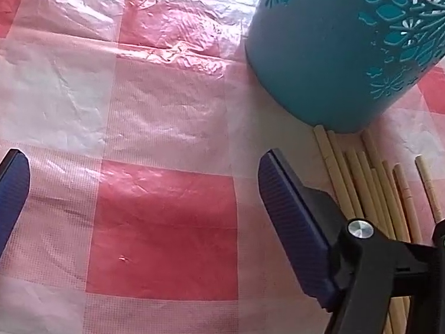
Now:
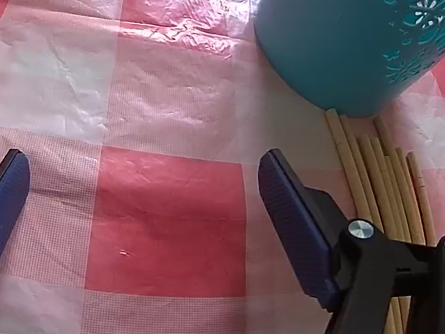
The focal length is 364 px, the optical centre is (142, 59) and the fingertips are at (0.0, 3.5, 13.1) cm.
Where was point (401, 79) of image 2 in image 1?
[385, 96]
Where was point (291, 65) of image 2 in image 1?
[280, 84]
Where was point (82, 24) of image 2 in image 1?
[83, 45]
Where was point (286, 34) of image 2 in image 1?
[275, 54]
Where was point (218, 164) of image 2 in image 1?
[211, 177]
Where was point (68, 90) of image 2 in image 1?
[69, 107]
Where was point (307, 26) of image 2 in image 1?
[294, 47]
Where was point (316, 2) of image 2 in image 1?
[302, 24]
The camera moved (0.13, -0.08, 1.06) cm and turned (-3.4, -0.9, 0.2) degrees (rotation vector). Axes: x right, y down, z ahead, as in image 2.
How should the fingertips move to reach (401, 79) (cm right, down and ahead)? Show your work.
In image 1: (385, 96)
Lens distortion: too large to triangulate
Estimated depth: about 14.0 cm
Right of the camera: about 12.3 cm
Down from the camera: about 1.0 cm
Offset = (right, down, depth) - fingertips = (12.3, 1.0, 14.0) - (0.0, 3.5, 13.1) = (12.3, -2.5, 0.9) cm
Between the fingers? no
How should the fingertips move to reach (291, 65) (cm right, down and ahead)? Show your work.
In image 1: (280, 84)
Lens distortion: too large to triangulate
Estimated depth: about 16.9 cm
Right of the camera: about 7.4 cm
Down from the camera: about 0.3 cm
Offset = (right, down, depth) - fingertips = (7.4, 0.3, 16.9) - (0.0, 3.5, 13.1) = (7.4, -3.2, 3.8) cm
Between the fingers? no
